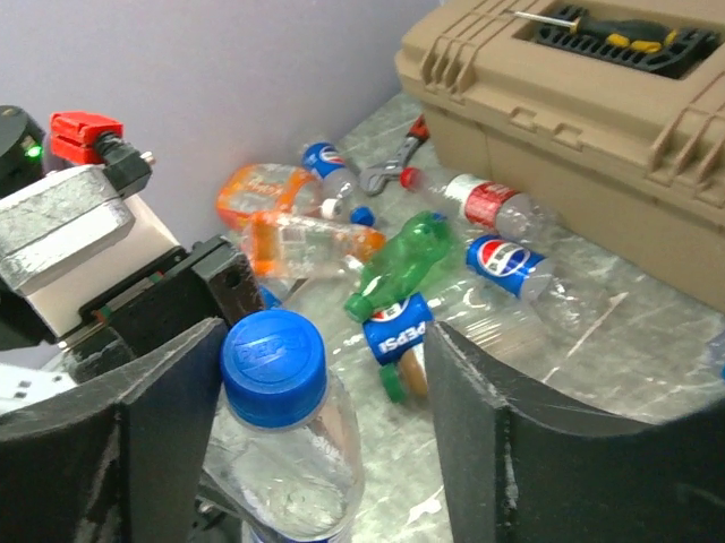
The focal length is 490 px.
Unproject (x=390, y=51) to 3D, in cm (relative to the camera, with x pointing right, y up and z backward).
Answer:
(4.7, 37.7, -83.8)

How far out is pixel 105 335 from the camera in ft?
0.60

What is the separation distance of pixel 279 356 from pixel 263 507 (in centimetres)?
8.3

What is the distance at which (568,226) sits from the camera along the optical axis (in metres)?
0.59

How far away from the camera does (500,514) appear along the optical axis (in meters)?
0.08

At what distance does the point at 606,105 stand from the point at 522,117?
81 mm

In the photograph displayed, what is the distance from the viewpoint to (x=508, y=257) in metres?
0.54

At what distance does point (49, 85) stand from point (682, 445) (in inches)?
26.52

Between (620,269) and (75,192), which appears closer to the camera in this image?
(75,192)

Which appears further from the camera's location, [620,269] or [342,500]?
[620,269]

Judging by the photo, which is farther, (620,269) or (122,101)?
(122,101)

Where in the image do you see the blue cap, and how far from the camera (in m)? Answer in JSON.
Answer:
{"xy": [272, 367], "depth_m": 0.131}

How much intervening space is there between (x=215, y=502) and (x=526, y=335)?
1.261 ft

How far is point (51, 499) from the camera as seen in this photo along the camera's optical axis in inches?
2.40

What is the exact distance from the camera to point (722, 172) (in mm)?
361

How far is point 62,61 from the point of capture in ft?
1.78

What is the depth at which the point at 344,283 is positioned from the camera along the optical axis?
653 mm

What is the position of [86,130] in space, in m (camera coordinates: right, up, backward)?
(-0.089, 0.045, -0.154)
